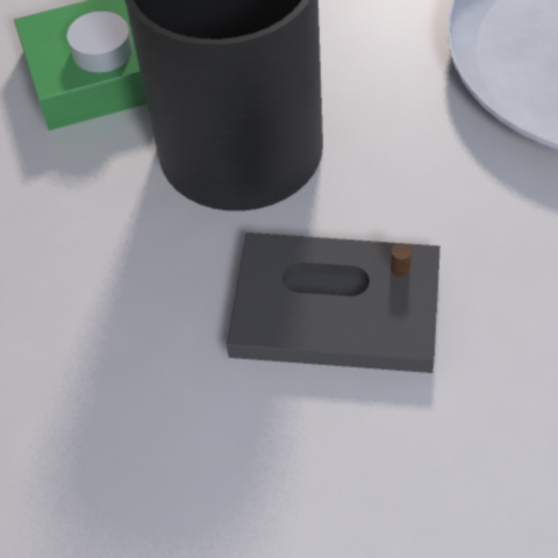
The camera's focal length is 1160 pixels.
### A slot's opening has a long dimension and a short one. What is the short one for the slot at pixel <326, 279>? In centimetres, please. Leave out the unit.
1.7

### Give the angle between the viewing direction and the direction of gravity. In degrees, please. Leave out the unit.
35

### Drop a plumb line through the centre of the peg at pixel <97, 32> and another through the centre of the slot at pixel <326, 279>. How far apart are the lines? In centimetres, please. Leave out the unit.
17.7

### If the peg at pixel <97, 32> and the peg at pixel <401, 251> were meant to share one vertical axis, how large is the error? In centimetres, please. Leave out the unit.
19.7

